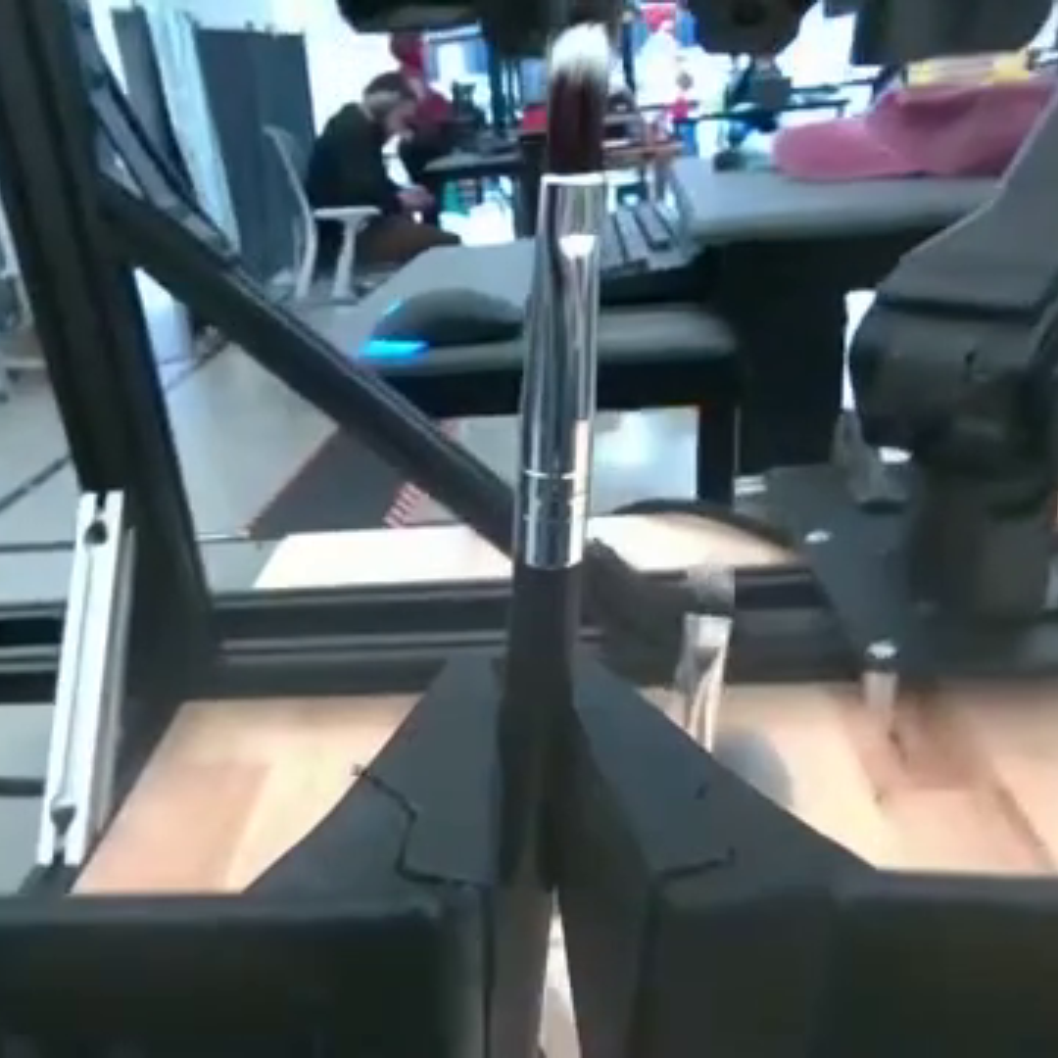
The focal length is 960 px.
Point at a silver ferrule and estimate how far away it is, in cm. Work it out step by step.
Position in the image: (562, 298)
Edge pixels: (548, 566), (572, 173)
Size in pixels = √((572 − 548)² + (566 − 173)²) = 394 px
True size ≈ 3.6 cm
Distance from the camera = focal length × true size / size in pixels = 960 × 3.6 / 394 = 8.8 cm
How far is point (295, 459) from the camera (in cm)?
321.7
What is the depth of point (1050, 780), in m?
0.34
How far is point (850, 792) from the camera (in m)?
0.34
